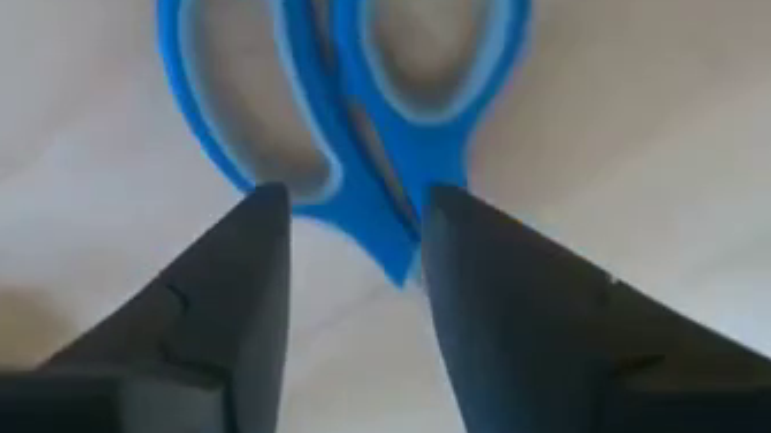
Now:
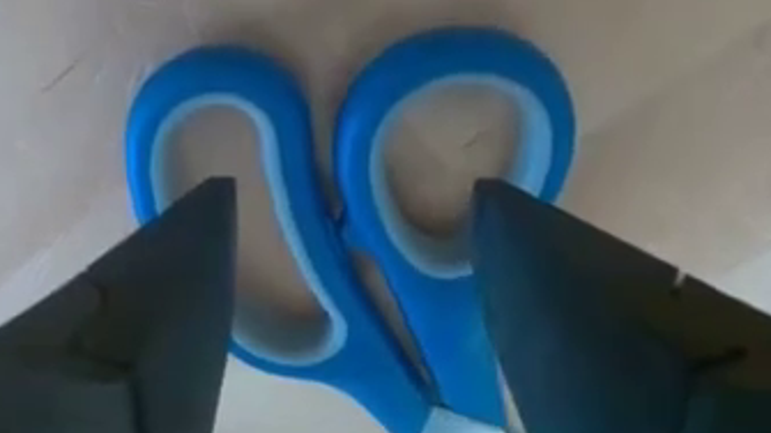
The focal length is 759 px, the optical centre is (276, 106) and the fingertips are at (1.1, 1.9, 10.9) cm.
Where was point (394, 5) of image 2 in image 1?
out of view
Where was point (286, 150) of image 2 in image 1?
[290, 9]
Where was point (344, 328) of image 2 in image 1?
[341, 171]
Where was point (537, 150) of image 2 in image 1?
[501, 15]
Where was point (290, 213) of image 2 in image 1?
[294, 68]
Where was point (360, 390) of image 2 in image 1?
[358, 226]
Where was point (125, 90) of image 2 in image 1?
out of view
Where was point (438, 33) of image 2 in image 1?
out of view
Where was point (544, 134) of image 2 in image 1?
[507, 1]
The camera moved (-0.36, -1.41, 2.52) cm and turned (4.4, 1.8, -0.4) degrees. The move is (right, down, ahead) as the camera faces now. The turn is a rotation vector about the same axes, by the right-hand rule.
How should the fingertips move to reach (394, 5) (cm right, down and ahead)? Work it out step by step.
In image 1: out of view, so can't triangulate
Depth by eye: about 11.7 cm
Right of the camera = (x - centre x) * depth / focal length = (394 - 276) * 11.7 / 759 = 1.8 cm
Down from the camera = (y - centre y) * depth / focal length = (5 - 106) * 11.7 / 759 = -1.6 cm
From the fingertips = (right, down, depth) - fingertips = (1.8, -1.6, 11.7) - (1.1, 1.9, 10.9) = (0.7, -3.5, 0.8) cm
Would the fingertips close on that exact spot? no
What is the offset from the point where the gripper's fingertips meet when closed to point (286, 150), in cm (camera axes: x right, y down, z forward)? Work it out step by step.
In image 1: (290, 9)
Lens distortion: small
Corrected for the turn = (290, 9) rotated by (-4.4, -1.8, 0.4) degrees = (267, 68)
Disparity in y = 68 - 150 = -82 px
Pixels from centre = 68 - 106 = -38 px
Depth = (focal length * move down - pixels from centre * move ahead) / disparity = (759 * (-1.41) - (-38) * 2.52) / (-82) = (-1070.19 - (-95.76)) / (-82) = -974.43 / (-82) = 11.9 cm
Right of the camera = (x - centre x) * depth / focal length = (286 - 276) * 11.9 / 759 = 0.2 cm
Down from the camera = (y - centre y) * depth / focal length = (150 - 106) * 11.9 / 759 = 0.7 cm
From the fingertips = (right, down, depth) - fingertips = (0.2, 0.7, 11.9) - (1.1, 1.9, 10.9) = (-0.9, -1.2, 1.0) cm
Would the fingertips close on that exact spot? maybe
